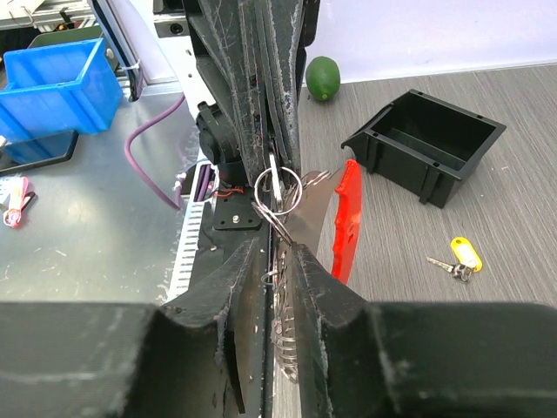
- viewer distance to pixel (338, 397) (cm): 5.8
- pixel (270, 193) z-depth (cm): 13.3
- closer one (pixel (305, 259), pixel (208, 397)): pixel (208, 397)
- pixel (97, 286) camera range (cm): 45.6
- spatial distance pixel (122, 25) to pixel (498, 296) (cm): 76.1
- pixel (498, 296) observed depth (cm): 38.8
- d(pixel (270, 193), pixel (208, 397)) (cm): 8.1
